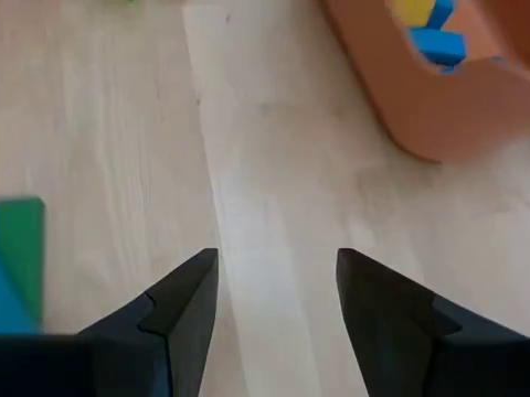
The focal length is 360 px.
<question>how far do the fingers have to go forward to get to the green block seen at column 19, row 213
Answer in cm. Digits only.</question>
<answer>10.0</answer>
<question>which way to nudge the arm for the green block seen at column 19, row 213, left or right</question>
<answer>left</answer>
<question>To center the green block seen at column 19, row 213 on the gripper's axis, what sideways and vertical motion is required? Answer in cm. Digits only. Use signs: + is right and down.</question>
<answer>-14.5, 2.6</answer>
